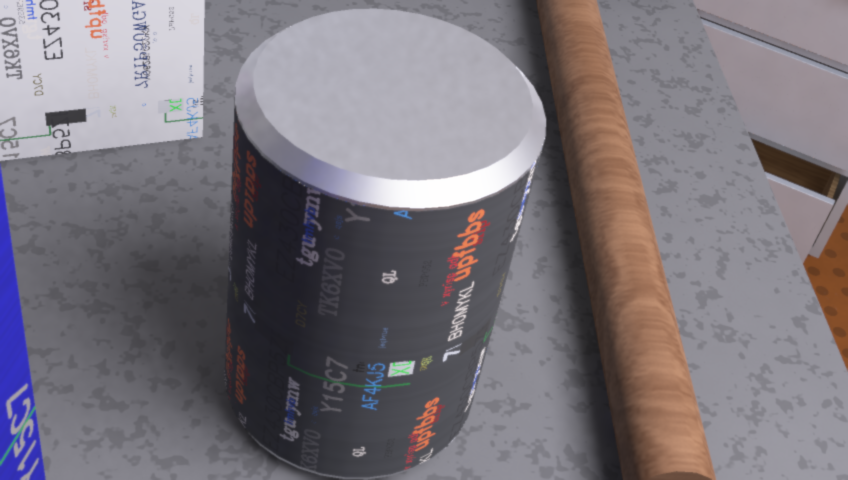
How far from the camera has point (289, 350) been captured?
289mm

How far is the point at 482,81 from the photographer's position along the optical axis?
0.280 m

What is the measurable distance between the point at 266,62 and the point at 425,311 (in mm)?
69

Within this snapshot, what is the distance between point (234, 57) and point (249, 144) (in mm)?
206

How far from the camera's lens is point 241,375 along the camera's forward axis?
314mm

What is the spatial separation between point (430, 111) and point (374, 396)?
0.075 metres

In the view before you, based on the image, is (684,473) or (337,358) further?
(684,473)

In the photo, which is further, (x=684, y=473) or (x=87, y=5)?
(x=87, y=5)

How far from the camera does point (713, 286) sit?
1.317ft

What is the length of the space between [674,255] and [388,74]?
0.171 meters

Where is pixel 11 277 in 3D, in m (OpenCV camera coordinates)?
(-0.067, 0.006, 0.188)

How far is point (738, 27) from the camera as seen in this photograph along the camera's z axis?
1.673 metres

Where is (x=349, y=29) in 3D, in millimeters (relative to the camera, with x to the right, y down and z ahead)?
(-18, -52, 287)

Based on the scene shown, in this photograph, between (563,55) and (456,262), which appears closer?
(456,262)

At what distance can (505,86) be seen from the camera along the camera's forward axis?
27.9 cm

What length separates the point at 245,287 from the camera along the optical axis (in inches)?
11.43

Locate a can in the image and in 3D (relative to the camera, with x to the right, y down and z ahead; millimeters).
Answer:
[371, 234], at (-12, -1, 255)

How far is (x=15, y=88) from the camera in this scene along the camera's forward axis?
377mm
